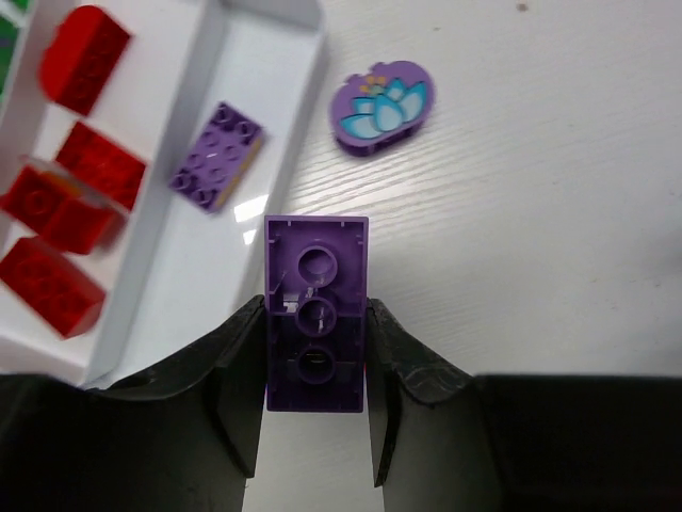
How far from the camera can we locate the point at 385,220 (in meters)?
0.27

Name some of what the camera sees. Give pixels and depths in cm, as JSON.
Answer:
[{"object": "white tray", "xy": [279, 85], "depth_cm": 27.2}, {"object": "red bricks", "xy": [66, 203], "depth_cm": 23.6}, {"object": "purple brick", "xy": [315, 309], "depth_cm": 13.3}, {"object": "worktop", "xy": [533, 267], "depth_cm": 27.0}]

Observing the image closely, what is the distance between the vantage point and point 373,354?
0.11 meters

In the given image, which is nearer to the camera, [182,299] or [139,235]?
[139,235]

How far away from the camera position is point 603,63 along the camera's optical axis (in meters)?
0.26

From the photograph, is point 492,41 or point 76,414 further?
point 492,41

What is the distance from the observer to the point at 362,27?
0.27 meters

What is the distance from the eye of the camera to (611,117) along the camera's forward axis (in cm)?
26.4

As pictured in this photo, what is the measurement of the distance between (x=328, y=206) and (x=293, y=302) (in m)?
0.15

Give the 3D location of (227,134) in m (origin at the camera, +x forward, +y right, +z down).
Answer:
(0.256, -0.065, -0.077)

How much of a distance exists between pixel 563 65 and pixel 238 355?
28.0cm

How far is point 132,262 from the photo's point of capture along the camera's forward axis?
258 mm

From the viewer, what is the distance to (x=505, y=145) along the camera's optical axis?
0.27 m

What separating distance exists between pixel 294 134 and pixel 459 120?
10.9cm

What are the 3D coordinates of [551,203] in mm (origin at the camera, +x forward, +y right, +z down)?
(268, 141, -37)

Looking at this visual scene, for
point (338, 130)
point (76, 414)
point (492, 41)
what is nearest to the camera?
point (76, 414)

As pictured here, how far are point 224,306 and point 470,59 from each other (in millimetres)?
227

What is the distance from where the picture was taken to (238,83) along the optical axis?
0.896 feet
